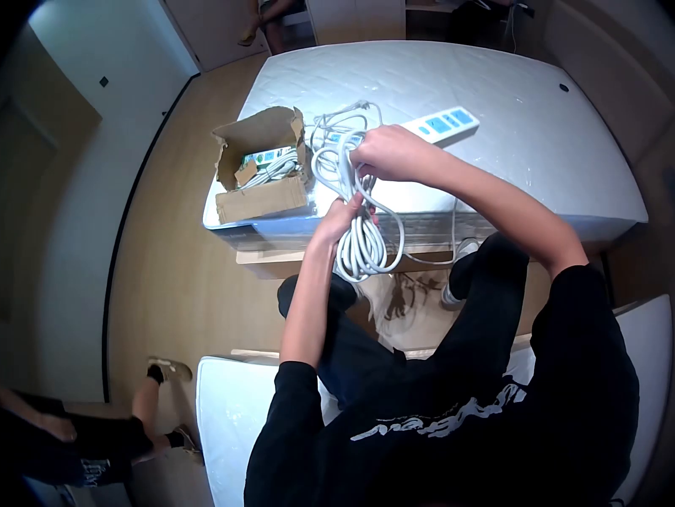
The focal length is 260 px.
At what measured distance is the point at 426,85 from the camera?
2.786 feet

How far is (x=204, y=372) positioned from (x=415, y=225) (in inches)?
30.56

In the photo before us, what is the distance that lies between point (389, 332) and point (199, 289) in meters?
0.931

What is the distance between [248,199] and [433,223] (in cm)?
55.4

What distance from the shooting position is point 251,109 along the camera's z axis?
96.8 cm

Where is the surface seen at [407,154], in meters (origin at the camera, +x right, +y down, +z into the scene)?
(0.080, -0.114, 0.276)

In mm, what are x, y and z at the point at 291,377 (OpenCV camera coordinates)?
(-72, 190, 364)

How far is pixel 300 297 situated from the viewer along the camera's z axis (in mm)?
400

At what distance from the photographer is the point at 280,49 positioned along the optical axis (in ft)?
5.137

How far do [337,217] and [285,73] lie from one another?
1.017m

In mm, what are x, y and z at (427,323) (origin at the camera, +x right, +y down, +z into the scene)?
(362, 287, 984)

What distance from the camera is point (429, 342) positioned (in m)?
0.938

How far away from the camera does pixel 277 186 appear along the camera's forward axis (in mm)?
653

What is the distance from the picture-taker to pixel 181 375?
100.2cm

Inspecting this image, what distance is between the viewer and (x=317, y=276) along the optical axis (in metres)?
0.400

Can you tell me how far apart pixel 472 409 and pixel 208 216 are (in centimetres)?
91.3

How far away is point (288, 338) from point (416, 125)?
1.249 feet

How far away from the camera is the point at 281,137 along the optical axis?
0.884 metres
